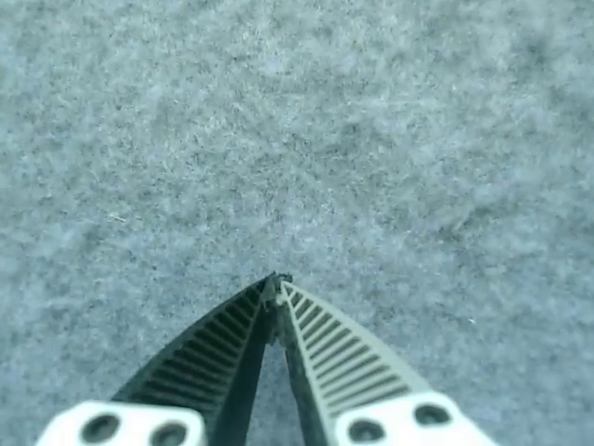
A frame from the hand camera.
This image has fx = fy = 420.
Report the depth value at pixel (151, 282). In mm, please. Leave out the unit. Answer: 141
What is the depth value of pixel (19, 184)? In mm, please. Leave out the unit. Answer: 150
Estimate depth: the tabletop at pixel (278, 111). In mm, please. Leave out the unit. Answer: 142
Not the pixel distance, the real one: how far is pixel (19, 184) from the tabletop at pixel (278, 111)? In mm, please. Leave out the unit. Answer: 96
